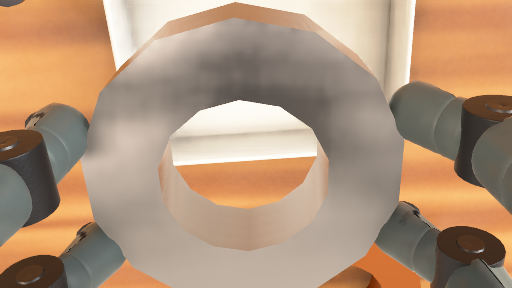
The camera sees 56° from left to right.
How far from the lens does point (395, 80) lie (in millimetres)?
267

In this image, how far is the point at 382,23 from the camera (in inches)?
10.66

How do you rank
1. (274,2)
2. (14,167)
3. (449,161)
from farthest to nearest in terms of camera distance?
1. (449,161)
2. (274,2)
3. (14,167)

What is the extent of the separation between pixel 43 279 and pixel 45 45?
0.623ft

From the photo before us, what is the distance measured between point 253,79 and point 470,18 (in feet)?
0.677

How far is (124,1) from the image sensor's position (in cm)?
26.0

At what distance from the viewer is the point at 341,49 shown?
0.119m

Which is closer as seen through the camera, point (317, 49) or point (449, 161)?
point (317, 49)

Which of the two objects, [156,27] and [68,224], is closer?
[156,27]

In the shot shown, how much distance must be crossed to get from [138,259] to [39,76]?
18.3 centimetres

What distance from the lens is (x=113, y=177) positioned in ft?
0.419

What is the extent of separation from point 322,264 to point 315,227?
0.044 feet

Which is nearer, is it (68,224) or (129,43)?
(129,43)

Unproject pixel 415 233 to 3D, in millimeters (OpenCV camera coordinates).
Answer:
(42, 24, 129)

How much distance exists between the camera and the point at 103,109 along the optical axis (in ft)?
0.392

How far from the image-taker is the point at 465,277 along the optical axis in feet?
0.370

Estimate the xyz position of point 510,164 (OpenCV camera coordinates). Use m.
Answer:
(0.048, 0.004, 0.091)

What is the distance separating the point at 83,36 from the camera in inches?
10.68

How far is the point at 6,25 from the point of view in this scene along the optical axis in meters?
0.267

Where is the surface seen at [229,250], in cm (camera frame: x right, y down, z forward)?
(-0.8, 3.0, 13.9)

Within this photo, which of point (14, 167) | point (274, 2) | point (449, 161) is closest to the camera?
point (14, 167)

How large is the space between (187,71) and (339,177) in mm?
49

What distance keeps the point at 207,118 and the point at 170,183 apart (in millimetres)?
153
